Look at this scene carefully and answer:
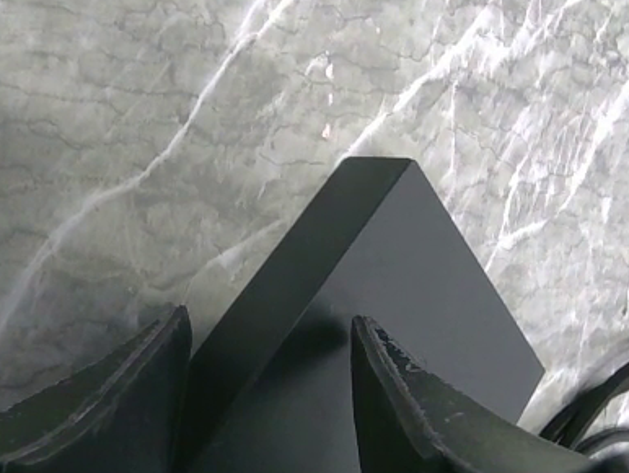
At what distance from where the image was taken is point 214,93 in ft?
0.498

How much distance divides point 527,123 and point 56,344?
17.8 cm

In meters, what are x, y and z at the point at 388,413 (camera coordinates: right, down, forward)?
(0.011, 0.026, 0.092)

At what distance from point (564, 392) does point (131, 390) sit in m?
0.226

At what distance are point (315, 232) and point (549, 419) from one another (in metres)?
0.164

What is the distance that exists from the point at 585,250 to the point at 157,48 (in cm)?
20.4

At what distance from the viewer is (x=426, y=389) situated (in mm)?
98

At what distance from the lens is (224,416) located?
0.452 feet

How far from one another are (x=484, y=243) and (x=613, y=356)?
12.1cm

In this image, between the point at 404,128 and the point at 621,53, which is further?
the point at 621,53

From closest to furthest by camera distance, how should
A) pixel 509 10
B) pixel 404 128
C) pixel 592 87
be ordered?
pixel 404 128 → pixel 509 10 → pixel 592 87

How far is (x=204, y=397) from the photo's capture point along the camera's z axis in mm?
145

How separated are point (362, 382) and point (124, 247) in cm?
6.1

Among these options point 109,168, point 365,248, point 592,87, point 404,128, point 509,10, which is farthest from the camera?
point 592,87

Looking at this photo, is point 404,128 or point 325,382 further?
point 404,128

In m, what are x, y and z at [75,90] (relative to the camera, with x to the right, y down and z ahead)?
(-0.049, -0.030, 0.131)

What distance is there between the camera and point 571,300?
0.269 m

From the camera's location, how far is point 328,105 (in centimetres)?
17.4

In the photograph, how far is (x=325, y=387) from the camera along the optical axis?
0.509ft

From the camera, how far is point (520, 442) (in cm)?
7.7

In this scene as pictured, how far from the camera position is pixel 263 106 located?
16.1cm

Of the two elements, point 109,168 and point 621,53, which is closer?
point 109,168

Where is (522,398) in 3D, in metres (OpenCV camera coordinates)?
(0.070, 0.055, 0.216)
